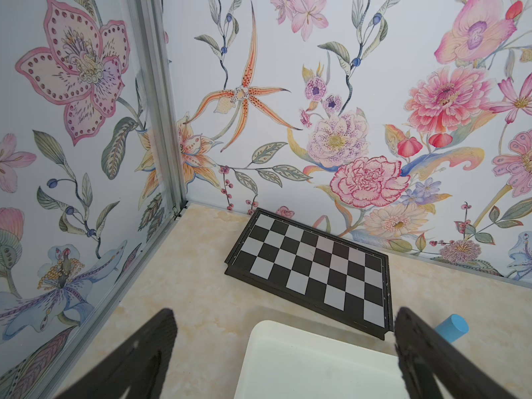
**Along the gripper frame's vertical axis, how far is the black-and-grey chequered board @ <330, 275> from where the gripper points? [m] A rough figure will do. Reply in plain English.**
The TCP, moving up or down in the tool frame to center on the black-and-grey chequered board @ <330, 275>, needs to go 0.24 m down.

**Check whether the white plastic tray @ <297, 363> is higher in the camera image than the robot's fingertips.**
No.

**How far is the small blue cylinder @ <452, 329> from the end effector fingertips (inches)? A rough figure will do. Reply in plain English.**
The straight-line distance between the gripper tips and the small blue cylinder @ <452, 329> is 17 in.

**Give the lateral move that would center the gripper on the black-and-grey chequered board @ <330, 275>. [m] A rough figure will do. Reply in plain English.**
The lateral offset of the black-and-grey chequered board @ <330, 275> from the gripper fingertips is 0.09 m to the right.

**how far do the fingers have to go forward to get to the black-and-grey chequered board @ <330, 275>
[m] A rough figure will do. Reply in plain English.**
The forward offset of the black-and-grey chequered board @ <330, 275> from the gripper's fingertips along the gripper's axis is 0.26 m.

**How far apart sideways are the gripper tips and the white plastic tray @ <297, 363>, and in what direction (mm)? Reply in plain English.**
Compared with the fingertips, the white plastic tray @ <297, 363> sits off to the side by 17 mm to the right.

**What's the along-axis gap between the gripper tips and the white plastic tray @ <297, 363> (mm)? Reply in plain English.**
Depth-wise, along the approach, the white plastic tray @ <297, 363> lies in front of the fingers by 137 mm.

